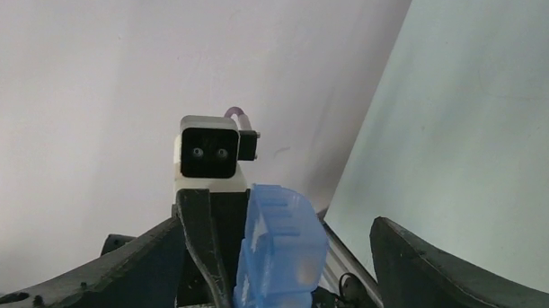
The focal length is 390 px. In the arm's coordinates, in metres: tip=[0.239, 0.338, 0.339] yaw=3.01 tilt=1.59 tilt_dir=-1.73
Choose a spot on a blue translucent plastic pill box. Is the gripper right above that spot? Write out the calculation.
Blue translucent plastic pill box: at (285, 243)
Spot straight below the gripper: (277, 224)
Error right in the image ≈ 0.012 m
Error up in the image ≈ -0.017 m
Image right, in the arm's axes = (cos(yaw), sin(yaw)) = (cos(3.01), sin(3.01)) = (-0.991, 0.131)
Image up, in the arm's axes = (-sin(yaw), cos(yaw)) = (-0.131, -0.991)
Move = error right · image right + error up · image up = 0.012 · (-0.991, 0.131) + (-0.017) · (-0.131, -0.991) = (-0.010, 0.018) m
Goal = tip + move = (0.239, 0.338) + (-0.010, 0.018) = (0.229, 0.356) m
Length of the move = √((-0.010)² + 0.018²) = 0.021 m
Lined up (within 0.02 m)? 0.021 ≥ 0.02, so no
